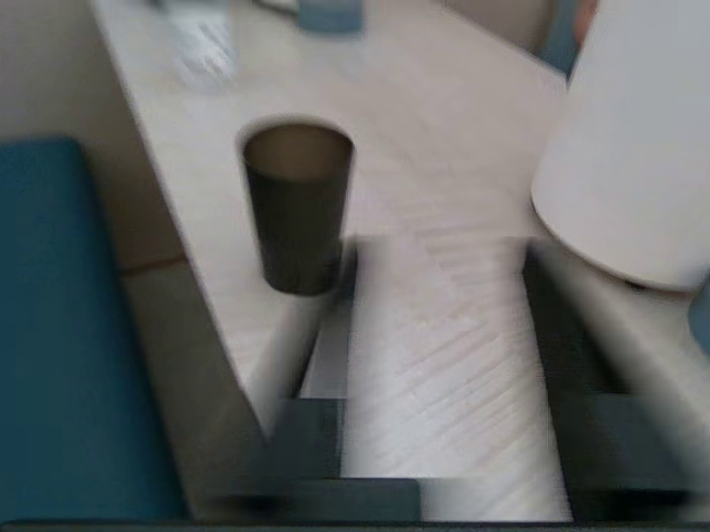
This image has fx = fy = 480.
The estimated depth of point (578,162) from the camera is 15.5 in.
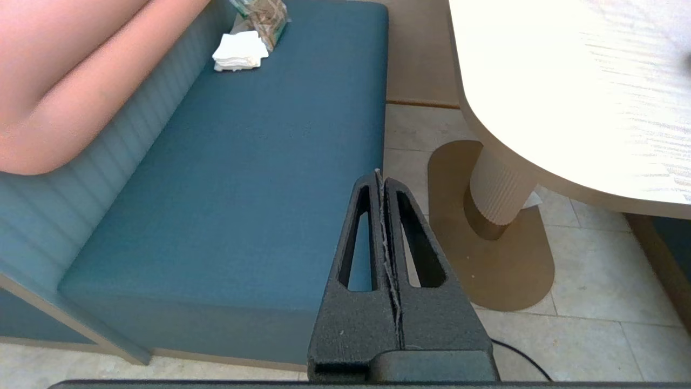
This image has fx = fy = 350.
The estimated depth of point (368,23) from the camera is 44.2 in.
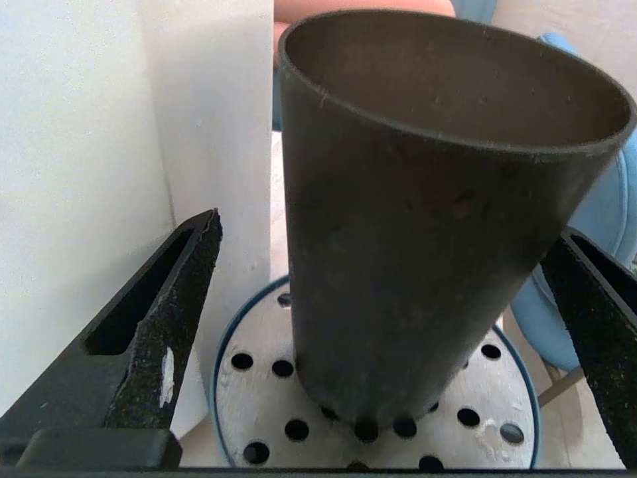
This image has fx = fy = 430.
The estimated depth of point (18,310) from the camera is 4.0 in.
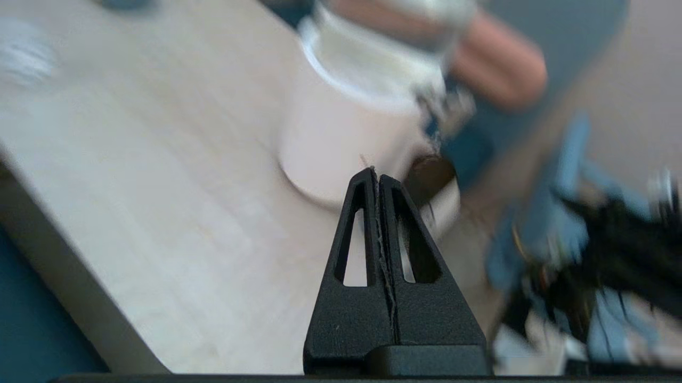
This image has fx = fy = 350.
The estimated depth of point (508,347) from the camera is 23.4 in.
